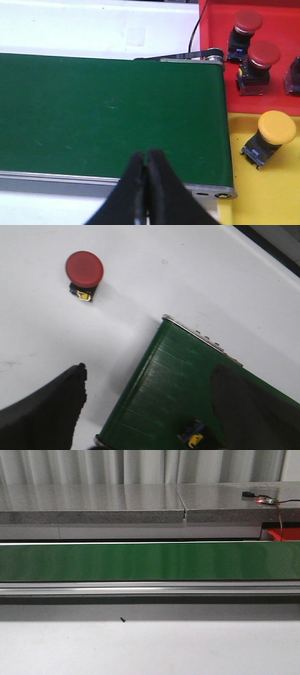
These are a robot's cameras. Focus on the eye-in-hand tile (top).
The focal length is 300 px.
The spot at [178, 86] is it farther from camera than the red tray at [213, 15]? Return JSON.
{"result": false}
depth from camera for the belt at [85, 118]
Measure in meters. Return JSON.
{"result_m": 0.326}
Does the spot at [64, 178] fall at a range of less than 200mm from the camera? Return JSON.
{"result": false}
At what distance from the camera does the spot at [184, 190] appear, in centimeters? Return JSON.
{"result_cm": 8.5}
